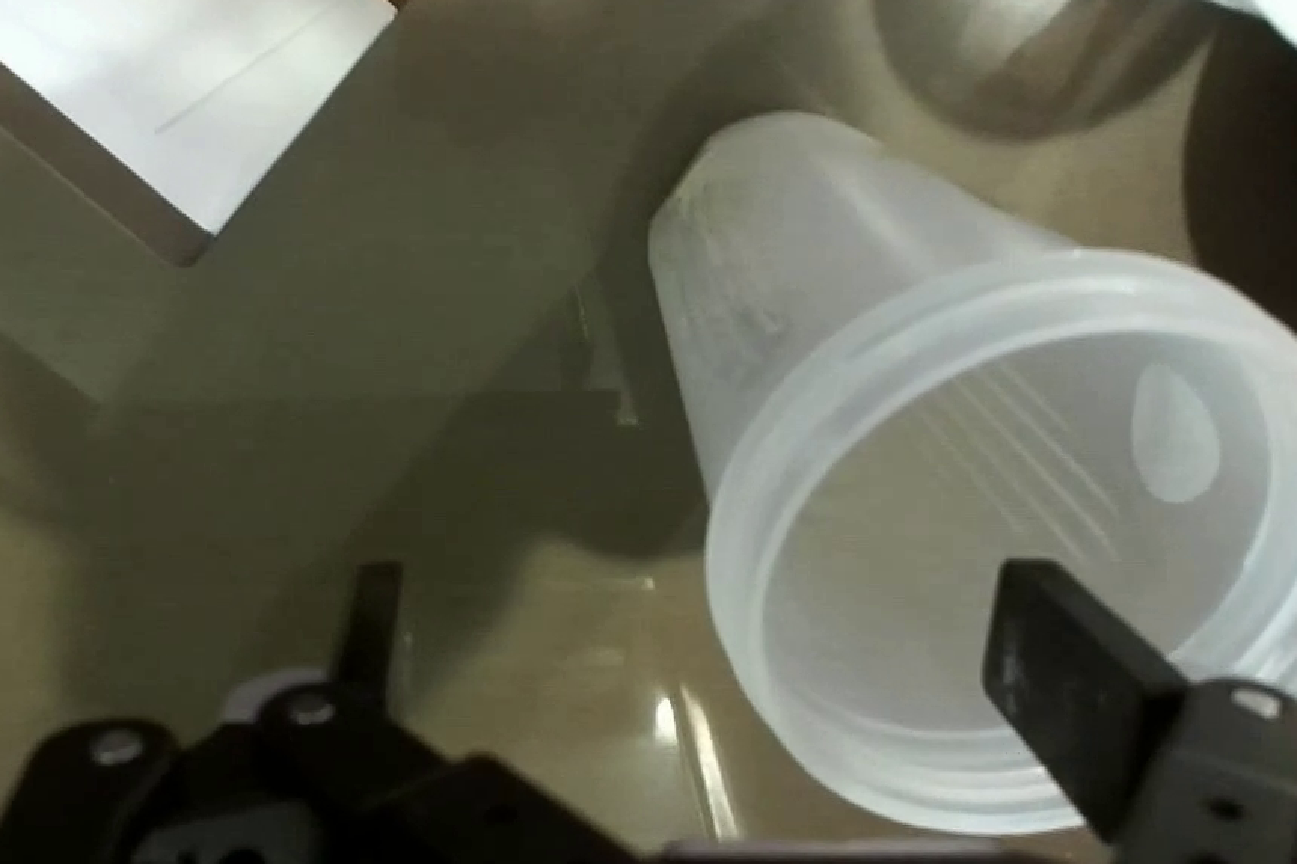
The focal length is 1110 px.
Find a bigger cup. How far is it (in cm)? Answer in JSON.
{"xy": [987, 395], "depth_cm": 23.2}
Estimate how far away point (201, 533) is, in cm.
36.5
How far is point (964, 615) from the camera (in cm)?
20.9
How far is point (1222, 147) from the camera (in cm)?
30.5
